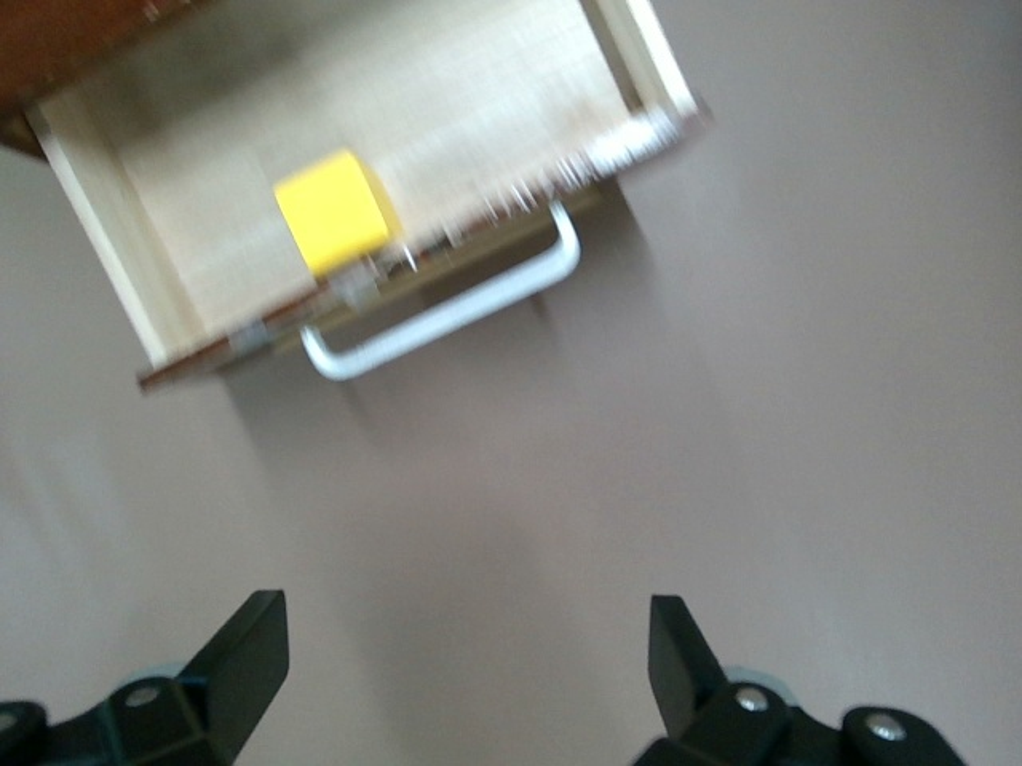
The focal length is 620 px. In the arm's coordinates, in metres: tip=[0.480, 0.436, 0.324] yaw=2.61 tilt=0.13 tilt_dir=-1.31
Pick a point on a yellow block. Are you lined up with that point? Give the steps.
Yellow block: pixel (331, 206)
Going straight down, the gripper lands at: (534, 449)
Offset right in the picture ≈ -0.097 m
Offset up in the picture ≈ 0.151 m
Picture right, in the arm's axes = (cos(yaw), sin(yaw)) = (cos(2.61), sin(2.61)) = (-0.862, 0.507)
Picture up, in the arm's axes = (-sin(yaw), cos(yaw)) = (-0.507, -0.862)
Move = offset right · picture right + offset up · picture up = -0.097 · (-0.862, 0.507) + 0.151 · (-0.507, -0.862) = (0.007, -0.179) m
New position = tip + move = (0.480, 0.436) + (0.007, -0.179) = (0.487, 0.257) m
Length of the move = √(0.007² + (-0.179)²) = 0.179 m
Lined up (within 0.02 m)? 0.179 ≥ 0.02, so no
